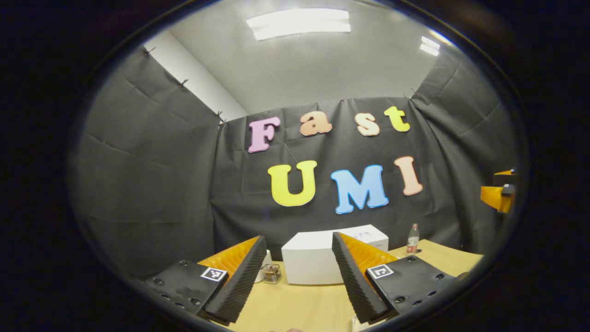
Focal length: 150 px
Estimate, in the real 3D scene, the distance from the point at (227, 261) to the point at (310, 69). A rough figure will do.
approx. 264 centimeters
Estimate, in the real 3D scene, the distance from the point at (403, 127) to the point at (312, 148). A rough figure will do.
approx. 87 centimeters
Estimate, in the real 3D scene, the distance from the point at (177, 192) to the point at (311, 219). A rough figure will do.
approx. 93 centimeters
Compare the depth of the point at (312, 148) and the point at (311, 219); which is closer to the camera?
the point at (311, 219)
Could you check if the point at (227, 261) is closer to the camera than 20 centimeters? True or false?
true
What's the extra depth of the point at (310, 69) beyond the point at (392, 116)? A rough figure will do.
approx. 81 centimeters
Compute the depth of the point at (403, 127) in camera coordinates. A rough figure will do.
approx. 101 centimeters
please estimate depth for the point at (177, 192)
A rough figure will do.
approx. 74 centimeters
